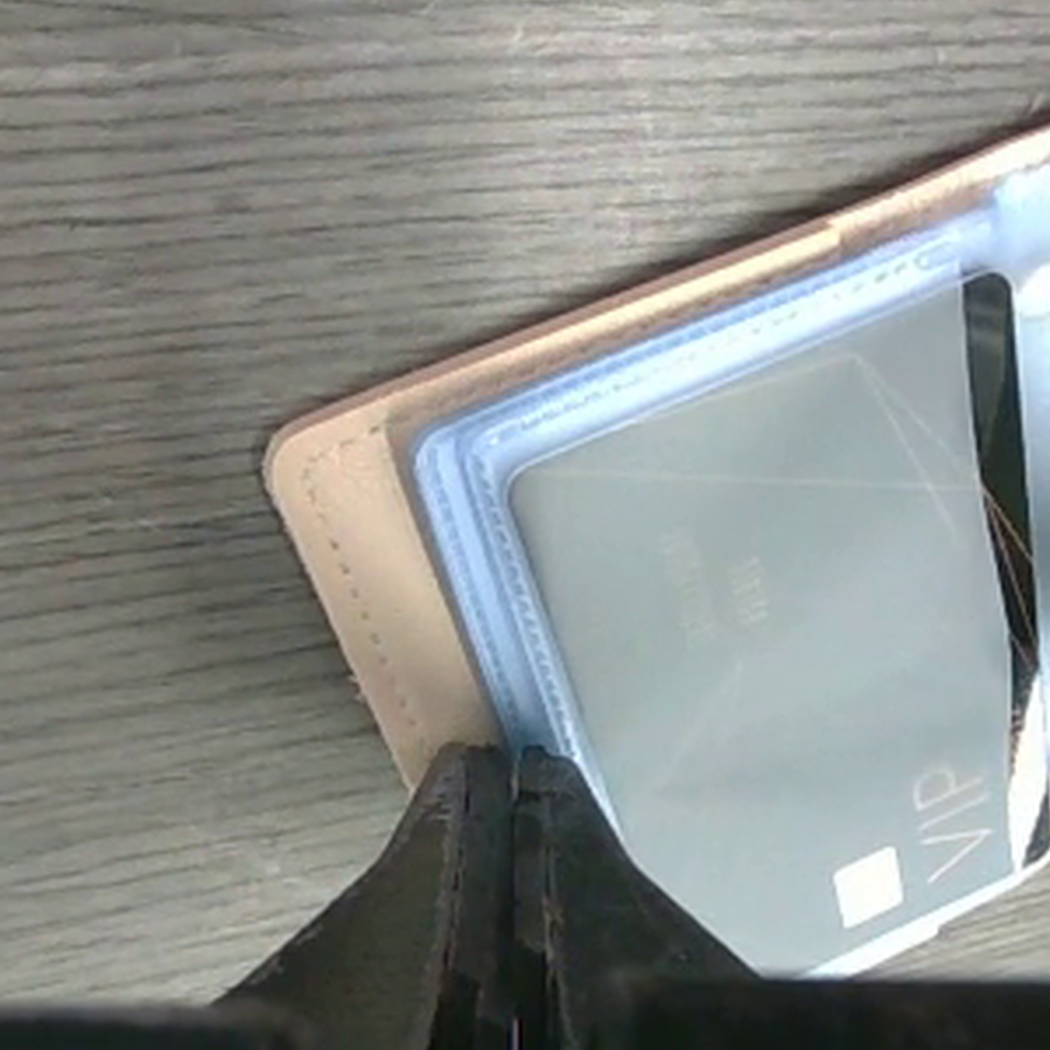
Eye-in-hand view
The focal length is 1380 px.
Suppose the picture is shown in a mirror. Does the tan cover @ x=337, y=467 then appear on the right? yes
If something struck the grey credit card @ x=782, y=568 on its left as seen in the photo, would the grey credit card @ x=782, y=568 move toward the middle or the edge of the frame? the edge
